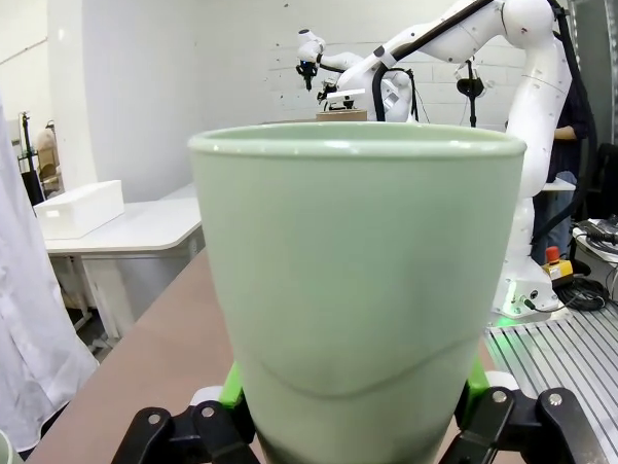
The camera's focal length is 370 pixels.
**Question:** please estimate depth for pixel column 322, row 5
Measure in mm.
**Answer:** 3056 mm

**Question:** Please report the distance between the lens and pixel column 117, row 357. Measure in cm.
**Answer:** 53.6 cm

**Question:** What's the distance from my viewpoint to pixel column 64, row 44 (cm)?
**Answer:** 150.3 cm

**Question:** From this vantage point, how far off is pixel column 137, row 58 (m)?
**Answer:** 2.036 m

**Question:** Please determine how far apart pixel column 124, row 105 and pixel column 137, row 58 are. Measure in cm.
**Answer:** 37.1 cm

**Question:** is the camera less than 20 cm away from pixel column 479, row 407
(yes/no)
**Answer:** yes

